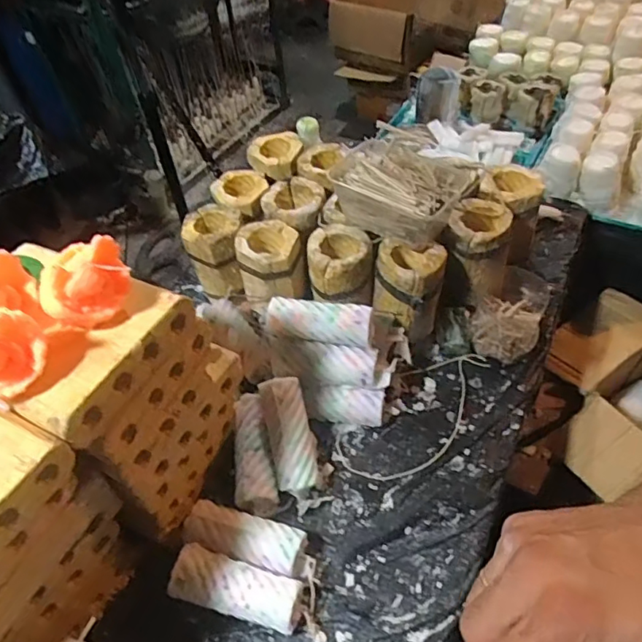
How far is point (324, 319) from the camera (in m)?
0.677
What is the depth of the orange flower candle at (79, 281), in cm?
45.7
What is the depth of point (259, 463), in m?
0.662
